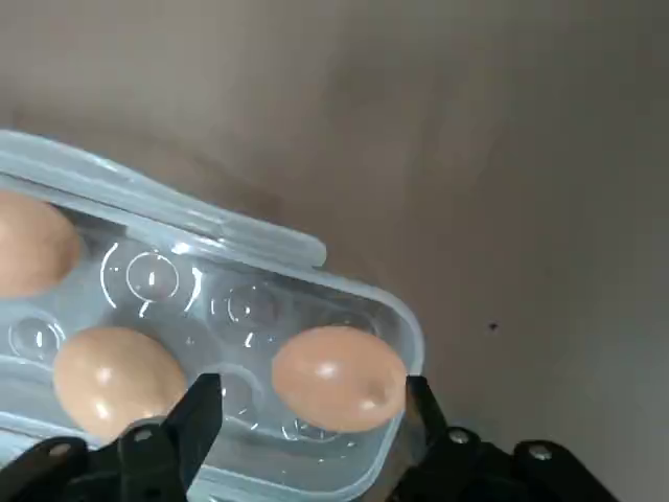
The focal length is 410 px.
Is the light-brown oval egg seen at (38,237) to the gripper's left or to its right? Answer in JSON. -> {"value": "left"}
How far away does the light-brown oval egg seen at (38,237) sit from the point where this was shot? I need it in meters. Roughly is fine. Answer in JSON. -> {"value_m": 0.15}
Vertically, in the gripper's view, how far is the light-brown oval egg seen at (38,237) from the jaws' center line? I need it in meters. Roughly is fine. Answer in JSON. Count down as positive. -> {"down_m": -0.06}
